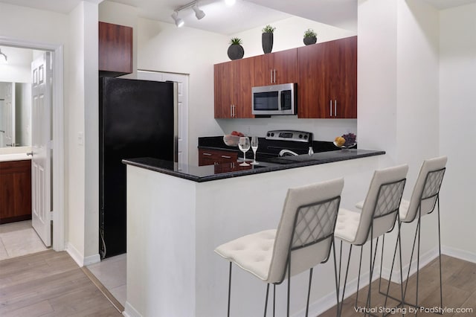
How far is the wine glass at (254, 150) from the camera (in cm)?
241.8
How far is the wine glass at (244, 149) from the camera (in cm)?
230.0
